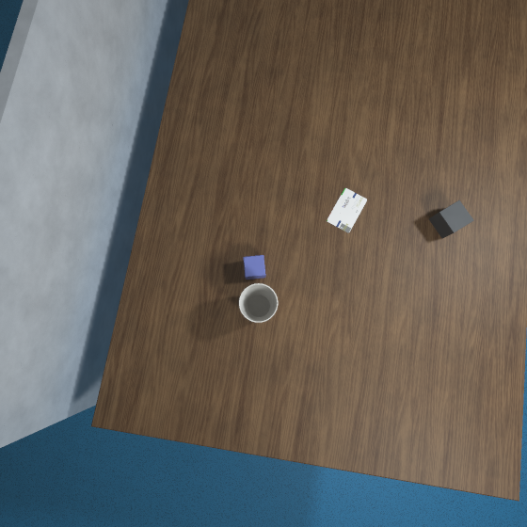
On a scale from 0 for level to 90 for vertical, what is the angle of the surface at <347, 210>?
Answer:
0°
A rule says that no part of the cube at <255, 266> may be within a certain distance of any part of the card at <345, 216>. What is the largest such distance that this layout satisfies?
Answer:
16 cm
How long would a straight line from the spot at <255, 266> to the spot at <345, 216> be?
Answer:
23 cm
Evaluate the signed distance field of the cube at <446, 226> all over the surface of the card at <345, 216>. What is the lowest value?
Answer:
14 cm
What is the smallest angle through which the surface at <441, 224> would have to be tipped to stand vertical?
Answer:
1°
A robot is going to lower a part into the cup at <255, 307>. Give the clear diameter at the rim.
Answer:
7 cm
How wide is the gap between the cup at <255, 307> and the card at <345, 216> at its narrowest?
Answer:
20 cm
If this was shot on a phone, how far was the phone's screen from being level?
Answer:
10°
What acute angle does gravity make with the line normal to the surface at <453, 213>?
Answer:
0°
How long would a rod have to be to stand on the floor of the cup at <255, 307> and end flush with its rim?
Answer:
9 cm
